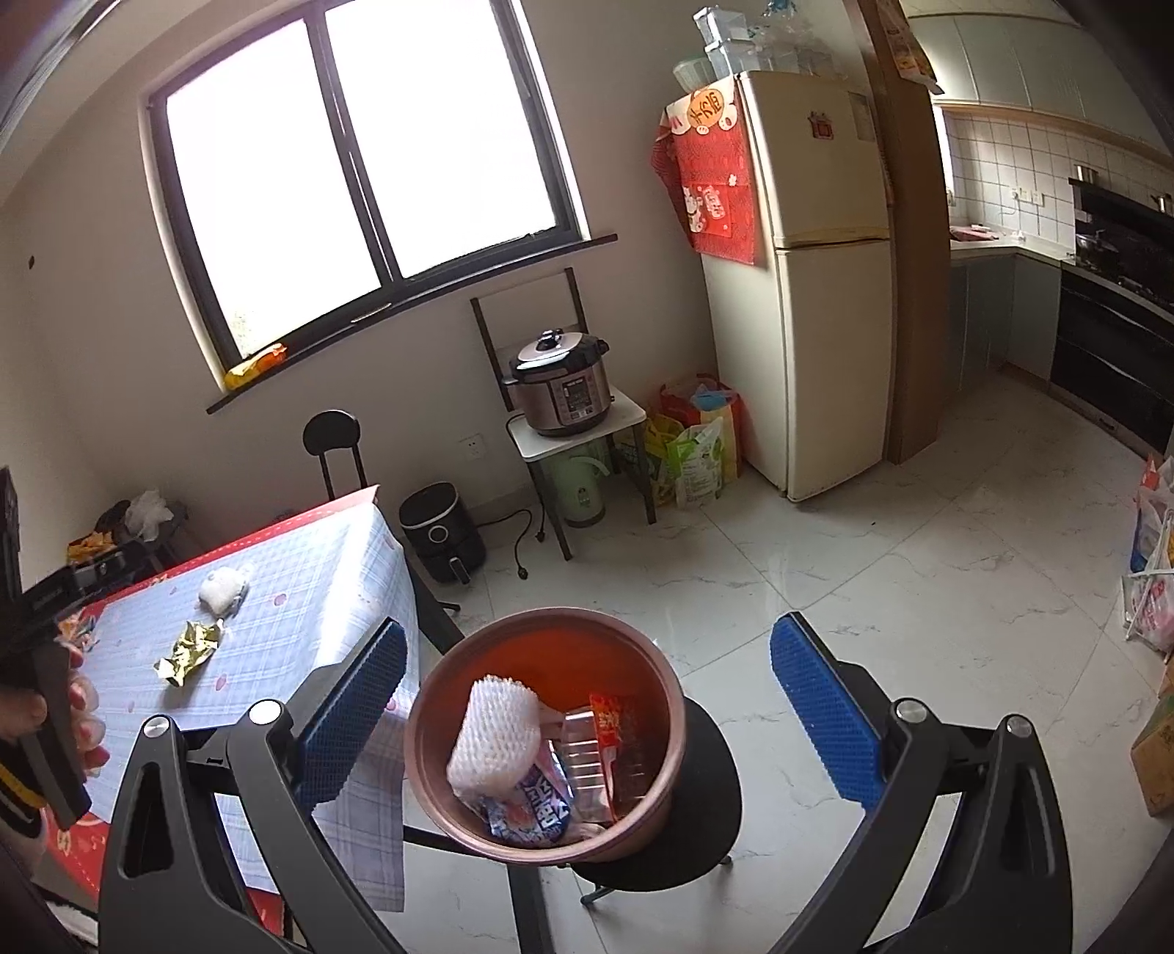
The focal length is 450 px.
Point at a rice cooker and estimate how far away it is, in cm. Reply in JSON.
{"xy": [560, 389], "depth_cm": 122.2}
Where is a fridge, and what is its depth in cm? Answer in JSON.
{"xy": [800, 319], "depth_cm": 107.9}
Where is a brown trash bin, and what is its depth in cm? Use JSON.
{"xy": [569, 654], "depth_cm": 45.5}
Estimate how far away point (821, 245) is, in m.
0.976
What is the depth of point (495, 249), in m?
1.452
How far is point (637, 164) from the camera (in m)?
1.280
